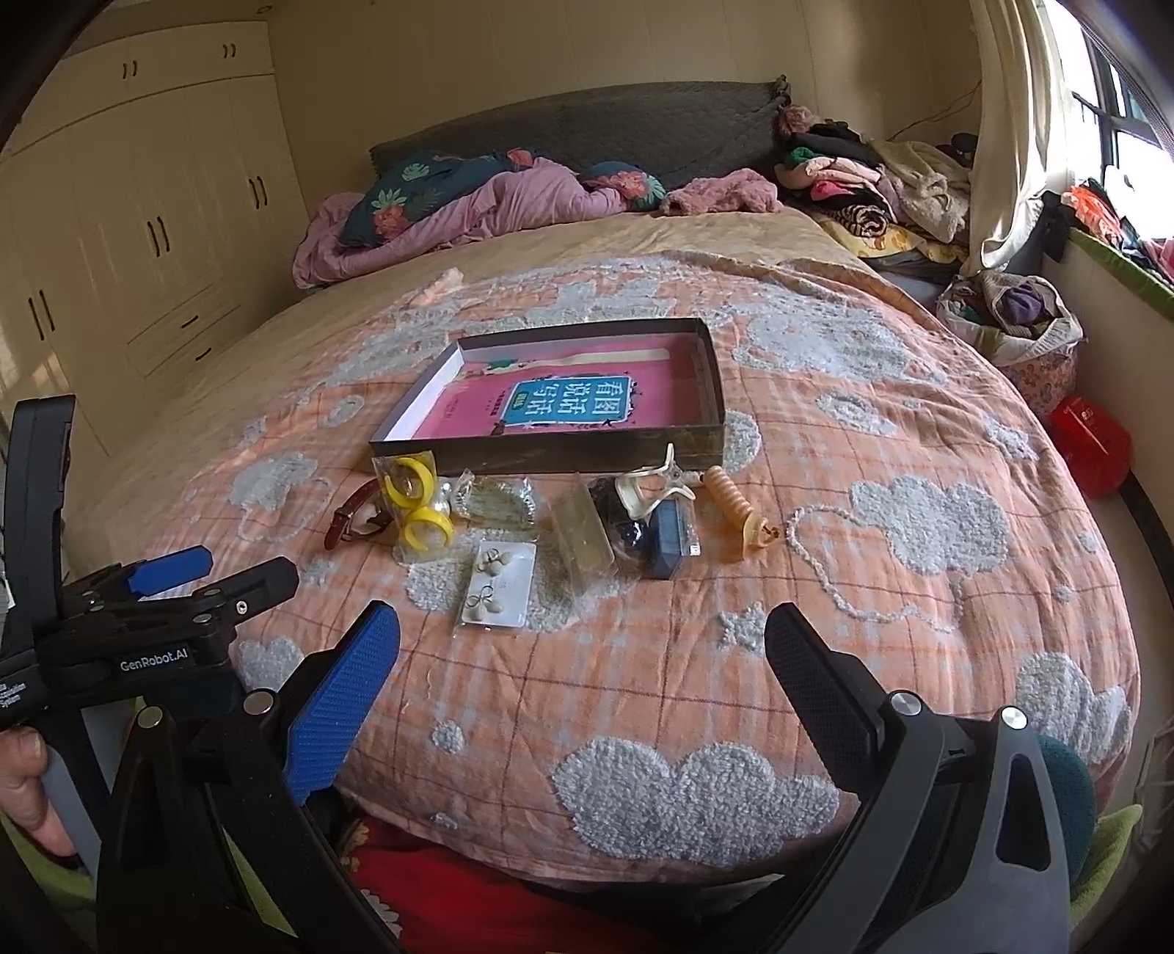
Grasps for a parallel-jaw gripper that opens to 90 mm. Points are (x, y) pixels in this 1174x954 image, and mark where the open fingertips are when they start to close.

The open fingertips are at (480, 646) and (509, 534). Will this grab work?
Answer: Yes

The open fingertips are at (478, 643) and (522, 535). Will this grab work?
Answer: Yes

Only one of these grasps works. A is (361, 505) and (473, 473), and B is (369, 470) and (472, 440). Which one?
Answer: A

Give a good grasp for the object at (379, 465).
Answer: [[362, 514], [466, 466]]

